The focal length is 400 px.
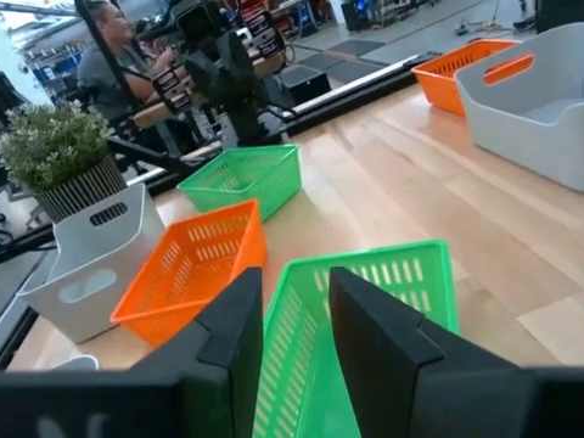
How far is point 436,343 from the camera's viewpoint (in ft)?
0.219

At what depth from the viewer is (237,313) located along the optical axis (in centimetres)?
7.6

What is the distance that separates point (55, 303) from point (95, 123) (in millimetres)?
322

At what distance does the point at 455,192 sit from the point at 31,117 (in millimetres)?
576

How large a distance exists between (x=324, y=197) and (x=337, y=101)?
0.346 m

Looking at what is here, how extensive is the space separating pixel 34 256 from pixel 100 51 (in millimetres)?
1749

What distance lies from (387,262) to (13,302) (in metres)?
0.539

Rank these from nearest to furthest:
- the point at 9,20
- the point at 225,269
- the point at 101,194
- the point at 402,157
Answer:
1. the point at 225,269
2. the point at 402,157
3. the point at 101,194
4. the point at 9,20

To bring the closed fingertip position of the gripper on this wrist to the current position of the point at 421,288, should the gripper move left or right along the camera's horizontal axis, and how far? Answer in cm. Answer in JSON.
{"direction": "right", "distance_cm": 7.9}

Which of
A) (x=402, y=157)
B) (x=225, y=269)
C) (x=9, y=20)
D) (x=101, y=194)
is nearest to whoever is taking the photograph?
(x=225, y=269)

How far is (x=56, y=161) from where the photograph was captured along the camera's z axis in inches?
21.21

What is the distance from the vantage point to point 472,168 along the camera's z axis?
421 mm

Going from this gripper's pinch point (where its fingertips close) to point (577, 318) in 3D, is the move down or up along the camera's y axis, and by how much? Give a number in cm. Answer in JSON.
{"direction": "down", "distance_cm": 3.9}

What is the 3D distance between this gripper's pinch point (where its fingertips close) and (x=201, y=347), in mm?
50

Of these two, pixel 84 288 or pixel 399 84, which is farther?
pixel 399 84

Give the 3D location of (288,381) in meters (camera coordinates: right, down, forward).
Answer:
(-0.002, 0.100, 0.244)

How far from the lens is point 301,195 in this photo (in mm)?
511

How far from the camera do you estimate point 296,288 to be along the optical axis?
0.283 meters

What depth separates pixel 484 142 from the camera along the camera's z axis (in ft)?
1.432

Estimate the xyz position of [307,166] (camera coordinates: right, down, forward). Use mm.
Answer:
(22, -78, 590)

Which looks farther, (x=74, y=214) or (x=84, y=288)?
(x=74, y=214)

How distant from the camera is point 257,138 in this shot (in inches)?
27.63

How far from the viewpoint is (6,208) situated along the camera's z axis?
3.622m

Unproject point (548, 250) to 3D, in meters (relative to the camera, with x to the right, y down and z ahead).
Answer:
(0.182, 0.022, 0.293)

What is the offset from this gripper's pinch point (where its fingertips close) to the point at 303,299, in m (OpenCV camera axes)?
(0.005, 0.040, 0.178)

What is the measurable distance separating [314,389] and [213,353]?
216 millimetres
